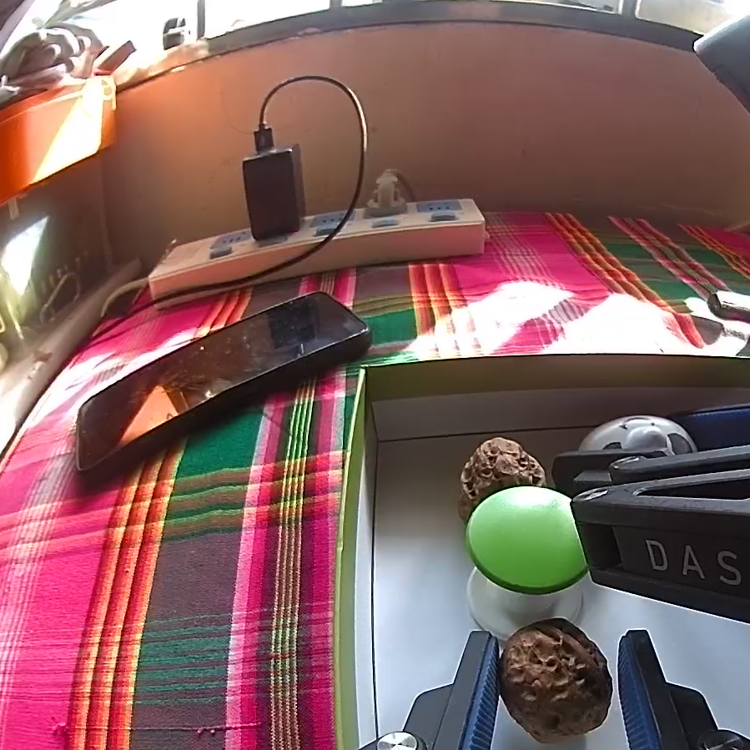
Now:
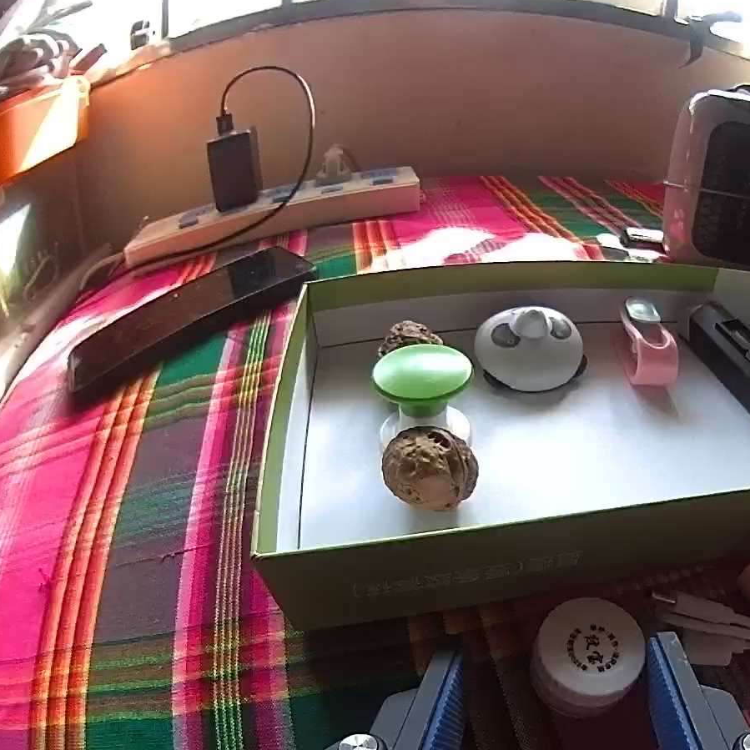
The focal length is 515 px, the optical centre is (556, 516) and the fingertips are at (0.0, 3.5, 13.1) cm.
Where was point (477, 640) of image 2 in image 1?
out of view
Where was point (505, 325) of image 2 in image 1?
[617, 446]
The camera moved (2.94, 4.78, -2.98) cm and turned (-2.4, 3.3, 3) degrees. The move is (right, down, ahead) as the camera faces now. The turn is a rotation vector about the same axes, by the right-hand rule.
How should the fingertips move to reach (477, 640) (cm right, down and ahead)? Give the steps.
In image 1: out of view, so can't triangulate
Depth by eye ≈ 13.7 cm
Right of the camera = (x - centre x) × depth / focal length = (477 - 556) × 13.7 / 515 = -2.1 cm
Down from the camera = (y - centre y) × depth / focal length = (640 - 516) × 13.7 / 515 = 3.3 cm
Offset = (right, down, depth) - fingertips = (-2.1, 3.3, 13.7) - (0.0, 3.5, 13.1) = (-2.1, -0.2, 0.6) cm
Between the fingers? maybe
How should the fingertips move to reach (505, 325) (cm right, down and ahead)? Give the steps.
In image 1: (617, 446)
Lens distortion: too large to triangulate
Depth by eye ≈ 19.9 cm
Right of the camera ≈ -2.0 cm
Down from the camera ≈ -7.8 cm
Offset = (right, down, depth) - fingertips = (-2.0, -7.8, 19.9) - (0.0, 3.5, 13.1) = (-2.0, -11.3, 6.8) cm
Between the fingers? no
